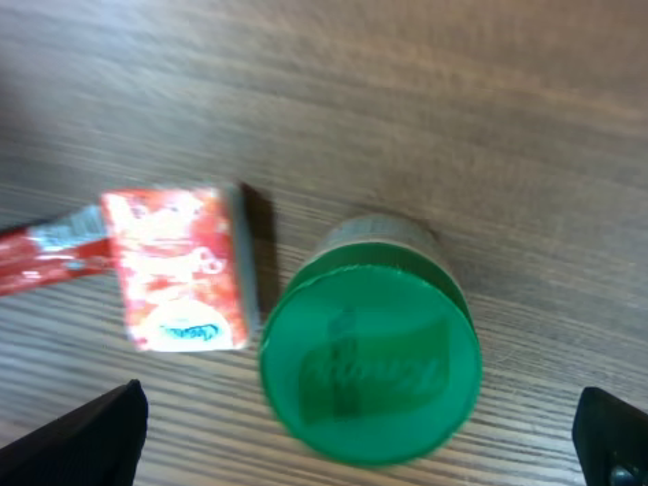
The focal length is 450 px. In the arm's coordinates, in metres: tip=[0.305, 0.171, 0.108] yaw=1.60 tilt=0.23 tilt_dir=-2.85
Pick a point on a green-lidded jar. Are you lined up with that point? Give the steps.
Green-lidded jar: pixel (367, 359)
Spot straight below the gripper: (366, 343)
Gap right in the image ≈ 0.000 m
Gap up in the image ≈ -0.005 m
Image right, in the arm's axes = (cos(yaw), sin(yaw)) = (cos(1.60), sin(1.60)) = (-0.029, 1.000)
Image up, in the arm's axes = (-sin(yaw), cos(yaw)) = (-1.000, -0.029)
Move = gap right × image right + gap up × image up = 0.000 × (-0.029, 1.000) + (-0.005) × (-1.000, -0.029) = (0.005, 0.000) m
Goal = tip + move = (0.305, 0.171) + (0.005, 0.000) = (0.310, 0.171) m
Distance to move = √(0.005² + 0.000²) = 0.005 m
Lined up (within 0.02 m)? 0.005 < 0.02, so yes
